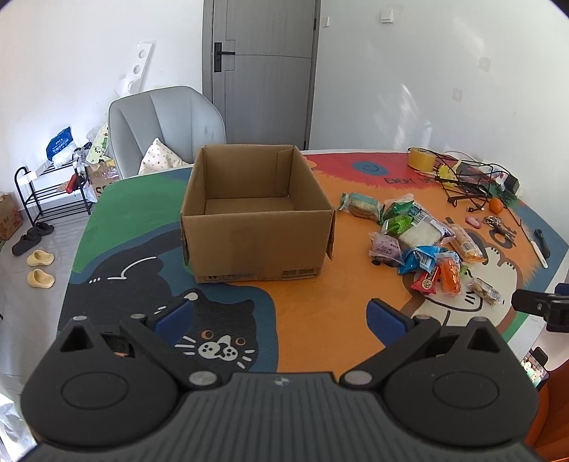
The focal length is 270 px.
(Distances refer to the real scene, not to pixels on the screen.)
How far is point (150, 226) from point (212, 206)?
0.107 meters

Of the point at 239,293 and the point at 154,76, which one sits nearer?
the point at 239,293

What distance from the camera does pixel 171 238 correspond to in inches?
14.65

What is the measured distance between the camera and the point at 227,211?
417 mm

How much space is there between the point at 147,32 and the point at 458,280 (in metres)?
2.074

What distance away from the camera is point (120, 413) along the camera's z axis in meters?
0.041

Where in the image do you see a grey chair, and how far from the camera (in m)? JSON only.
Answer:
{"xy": [164, 131], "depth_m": 0.876}

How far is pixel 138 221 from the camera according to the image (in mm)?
402

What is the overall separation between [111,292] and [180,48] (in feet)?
6.018

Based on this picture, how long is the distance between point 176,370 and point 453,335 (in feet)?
0.301

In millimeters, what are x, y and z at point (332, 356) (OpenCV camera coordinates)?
(51, 118, 242)

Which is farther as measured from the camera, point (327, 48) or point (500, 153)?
point (327, 48)

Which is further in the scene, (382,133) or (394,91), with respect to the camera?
(382,133)

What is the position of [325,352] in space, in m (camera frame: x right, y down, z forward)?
(0.045, 0.114, 0.246)

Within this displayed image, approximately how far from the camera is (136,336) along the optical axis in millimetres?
74

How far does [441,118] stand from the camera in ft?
2.980

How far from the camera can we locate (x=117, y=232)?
0.375 meters

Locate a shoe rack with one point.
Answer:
[53,188]

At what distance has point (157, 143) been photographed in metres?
0.823
